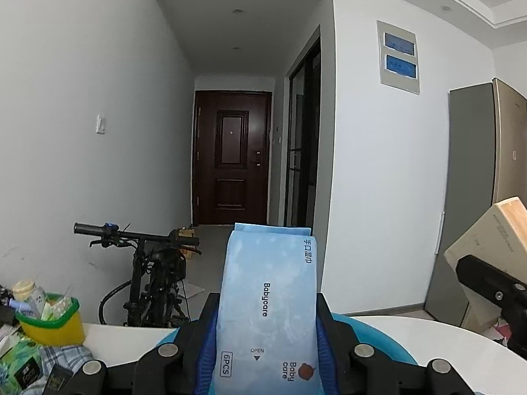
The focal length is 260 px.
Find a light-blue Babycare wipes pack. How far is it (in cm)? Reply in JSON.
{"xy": [267, 357], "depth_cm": 9.4}
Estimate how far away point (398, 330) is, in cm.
51.1
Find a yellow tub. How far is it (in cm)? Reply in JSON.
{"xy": [62, 332], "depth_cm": 33.2}
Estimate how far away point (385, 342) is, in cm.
32.8
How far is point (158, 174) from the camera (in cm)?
220.7
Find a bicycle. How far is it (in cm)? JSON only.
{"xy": [159, 262], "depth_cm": 127.2}
